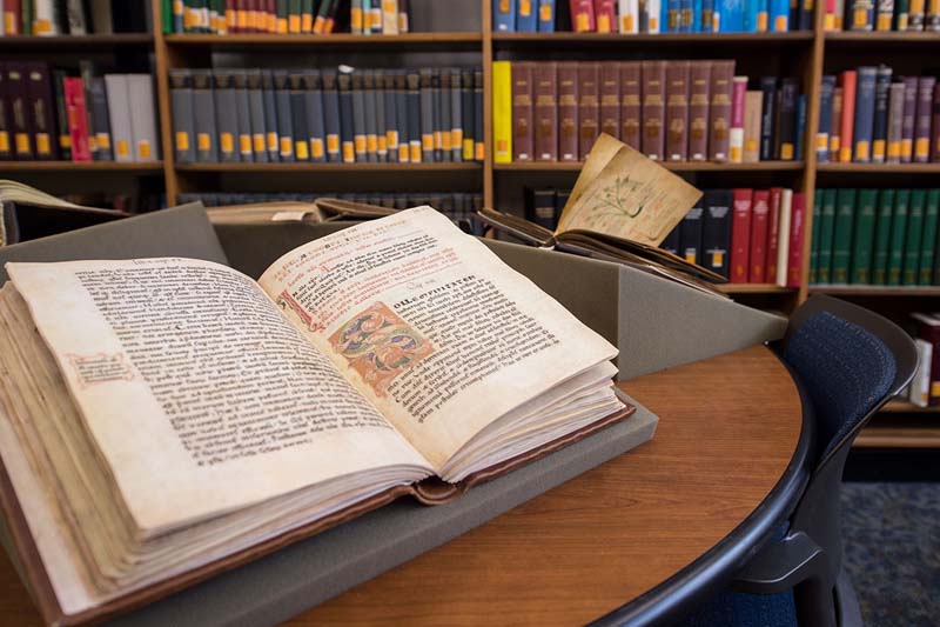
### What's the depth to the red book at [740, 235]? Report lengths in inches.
115.3in.

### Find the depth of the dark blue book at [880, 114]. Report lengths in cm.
284.5cm.

